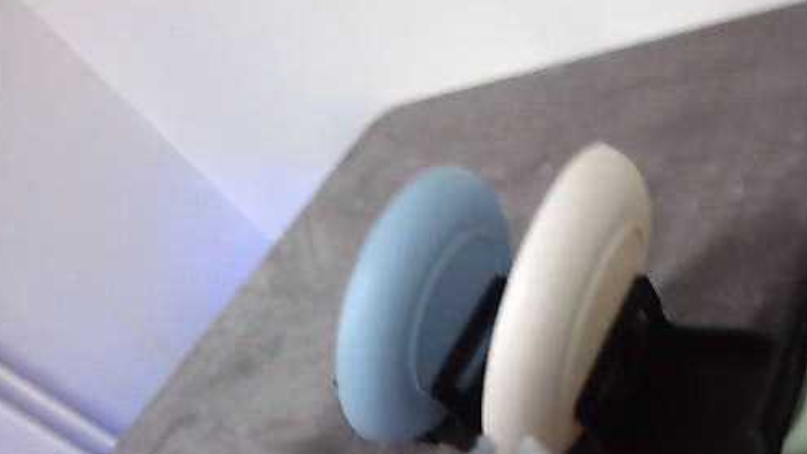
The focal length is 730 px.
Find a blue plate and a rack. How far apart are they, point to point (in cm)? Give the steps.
Blue plate: at (404, 315), depth ~ 44.7 cm
Rack: at (707, 404), depth ~ 45.9 cm
Gap in the image plane ~ 19.7 cm
Depth gap = 45.9 - 44.7 = 1.2 cm
Straight-line distance = sqrt(gap in the image plane**2 + depth gap**2) = sqrt(19.7**2 + 1.2**2) = 19.7 cm
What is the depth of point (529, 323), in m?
0.339
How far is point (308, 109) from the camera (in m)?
1.174
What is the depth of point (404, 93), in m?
1.061
